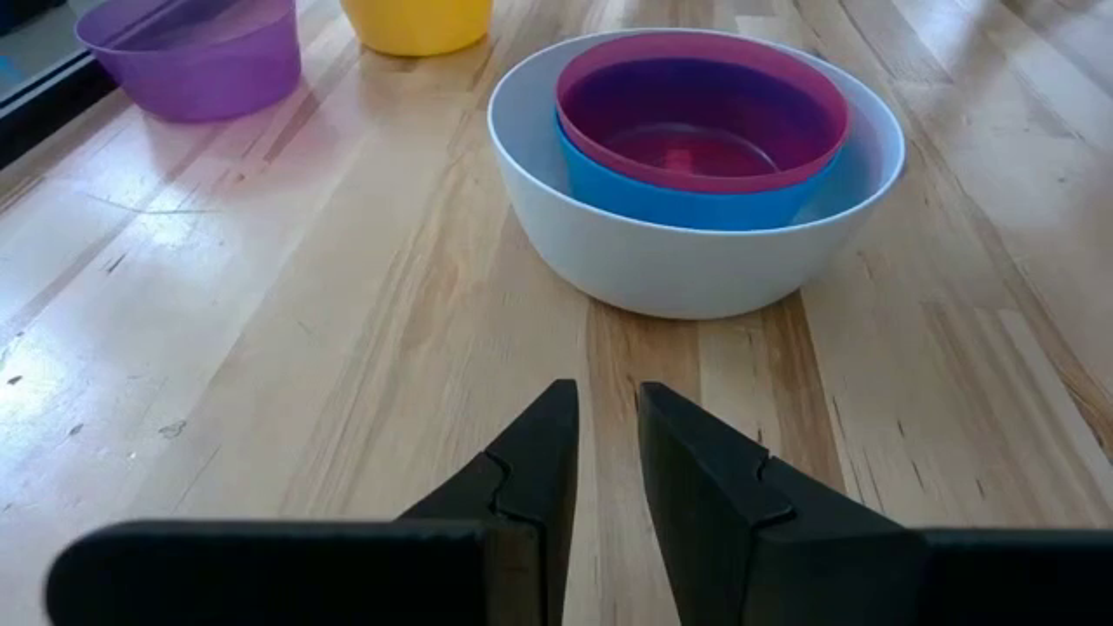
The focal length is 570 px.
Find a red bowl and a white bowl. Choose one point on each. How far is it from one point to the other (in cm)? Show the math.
Red bowl: pixel (693, 110), depth ≈ 28.3 cm
White bowl: pixel (658, 270), depth ≈ 19.0 cm
Difference across the image ≈ 9.5 cm
Depth difference = 28.3 − 19.0 = 9.3 cm
Total distance = √(difference across the image² + depth difference²) = √(9.5² + 9.3²) = 13.3 cm
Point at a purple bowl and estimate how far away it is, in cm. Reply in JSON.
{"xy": [199, 54], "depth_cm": 30.2}
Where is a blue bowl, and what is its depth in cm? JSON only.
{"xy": [639, 200], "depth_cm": 19.9}
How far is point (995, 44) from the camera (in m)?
0.405
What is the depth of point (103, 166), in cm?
30.6
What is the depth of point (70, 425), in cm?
19.5
